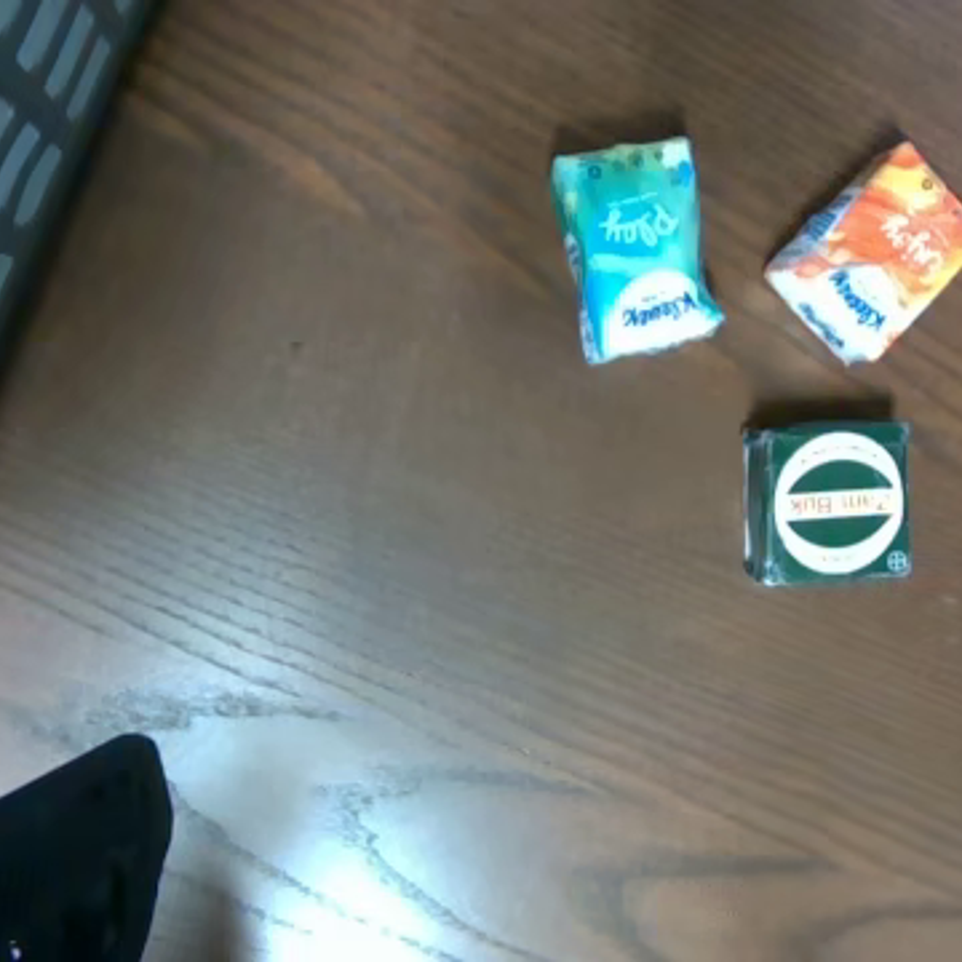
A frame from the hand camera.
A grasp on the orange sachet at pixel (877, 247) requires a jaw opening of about 7.4 centimetres.
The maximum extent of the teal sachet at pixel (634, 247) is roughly 7.5 centimetres.
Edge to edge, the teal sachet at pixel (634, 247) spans 4.9 centimetres.
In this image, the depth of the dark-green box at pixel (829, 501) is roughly 34.2 centimetres.
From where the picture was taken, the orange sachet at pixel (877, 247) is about 33.3 centimetres away.
